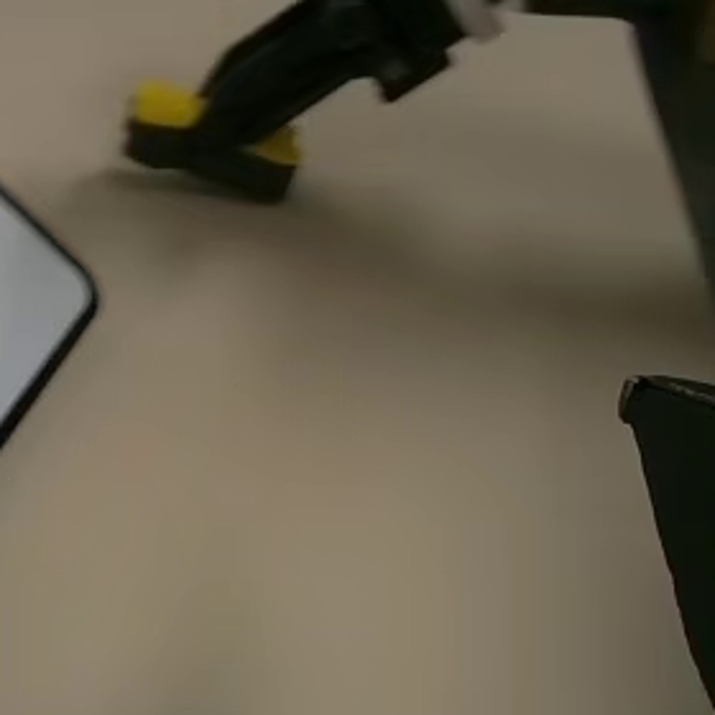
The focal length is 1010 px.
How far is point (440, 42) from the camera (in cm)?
32.5
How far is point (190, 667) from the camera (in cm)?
22.4
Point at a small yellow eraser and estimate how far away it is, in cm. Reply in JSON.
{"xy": [159, 103], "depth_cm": 37.5}
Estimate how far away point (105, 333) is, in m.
0.32
